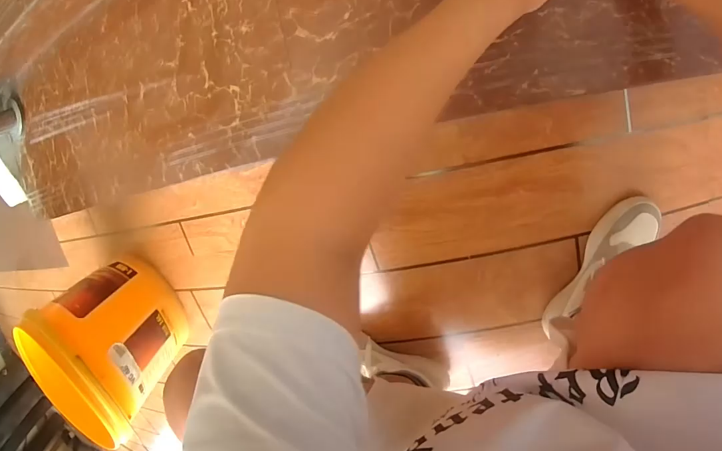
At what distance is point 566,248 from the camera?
0.623m

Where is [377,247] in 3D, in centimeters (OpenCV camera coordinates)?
(2.9, 3.8, 72.2)

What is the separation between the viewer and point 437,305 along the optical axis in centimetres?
74.4

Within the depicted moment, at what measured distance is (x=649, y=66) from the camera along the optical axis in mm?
346

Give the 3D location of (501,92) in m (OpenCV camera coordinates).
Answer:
(0.149, -0.144, 0.404)

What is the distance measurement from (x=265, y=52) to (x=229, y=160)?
0.152 meters

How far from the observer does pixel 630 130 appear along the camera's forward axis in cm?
51.9

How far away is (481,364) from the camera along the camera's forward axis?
774 mm

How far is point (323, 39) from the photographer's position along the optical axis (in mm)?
429

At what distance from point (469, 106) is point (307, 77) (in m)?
0.192

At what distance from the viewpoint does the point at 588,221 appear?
1.960 ft

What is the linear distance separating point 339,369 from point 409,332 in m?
0.627

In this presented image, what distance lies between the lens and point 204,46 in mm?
470

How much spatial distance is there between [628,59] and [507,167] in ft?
0.881

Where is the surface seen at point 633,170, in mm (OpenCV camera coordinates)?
(432, -78, 543)

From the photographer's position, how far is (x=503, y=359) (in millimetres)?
756
